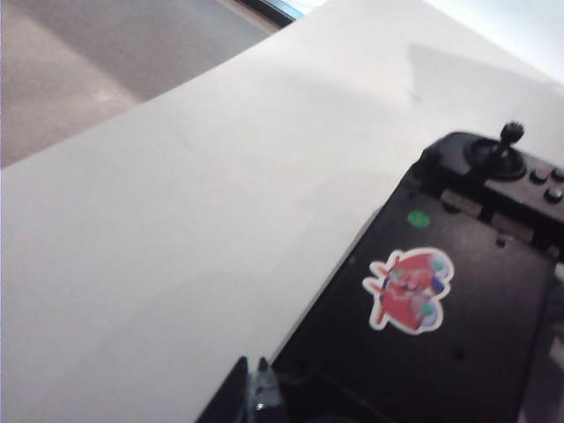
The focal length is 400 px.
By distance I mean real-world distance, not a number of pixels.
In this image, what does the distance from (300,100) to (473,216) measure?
13.6cm

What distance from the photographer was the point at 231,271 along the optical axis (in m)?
0.187

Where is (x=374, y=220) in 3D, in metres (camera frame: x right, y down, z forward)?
(0.041, 0.004, 0.192)

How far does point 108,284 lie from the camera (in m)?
0.170

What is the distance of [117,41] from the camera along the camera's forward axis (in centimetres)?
132.2

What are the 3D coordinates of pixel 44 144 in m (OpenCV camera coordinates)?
(-0.625, -0.174, 1.024)

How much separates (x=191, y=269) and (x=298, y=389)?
0.249 ft

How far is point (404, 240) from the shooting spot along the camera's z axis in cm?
18.6

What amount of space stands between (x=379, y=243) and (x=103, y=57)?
52.99 inches

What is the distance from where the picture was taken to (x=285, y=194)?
221mm

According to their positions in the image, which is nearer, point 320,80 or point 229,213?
point 229,213

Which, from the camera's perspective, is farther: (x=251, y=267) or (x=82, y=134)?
(x=82, y=134)

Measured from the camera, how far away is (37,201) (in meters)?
0.183

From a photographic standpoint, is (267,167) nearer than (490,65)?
Yes

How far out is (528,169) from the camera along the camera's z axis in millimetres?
208

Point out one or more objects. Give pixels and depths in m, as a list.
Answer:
- remote control (423,335): 0.158 m
- red sticker (410,289): 0.170 m

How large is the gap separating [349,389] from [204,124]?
0.166 meters

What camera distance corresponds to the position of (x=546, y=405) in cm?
18.5
